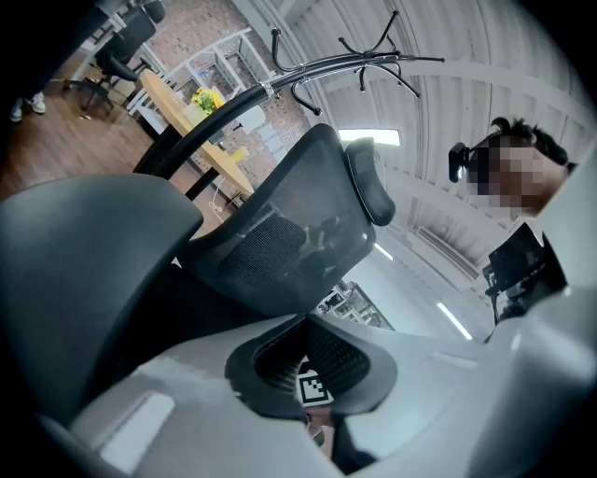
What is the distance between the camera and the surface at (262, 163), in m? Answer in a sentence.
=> The z-distance from the camera to the surface at (262, 163) is 2.304m.
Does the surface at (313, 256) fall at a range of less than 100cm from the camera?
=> Yes
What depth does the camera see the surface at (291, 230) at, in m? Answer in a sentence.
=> The surface at (291, 230) has a depth from the camera of 0.362m.
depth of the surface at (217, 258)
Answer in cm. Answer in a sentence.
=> The surface at (217, 258) has a depth from the camera of 29.5cm.
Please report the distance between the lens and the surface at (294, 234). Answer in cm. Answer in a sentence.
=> The surface at (294, 234) lies at roughly 37.1cm from the camera.
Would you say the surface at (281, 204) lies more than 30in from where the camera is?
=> No
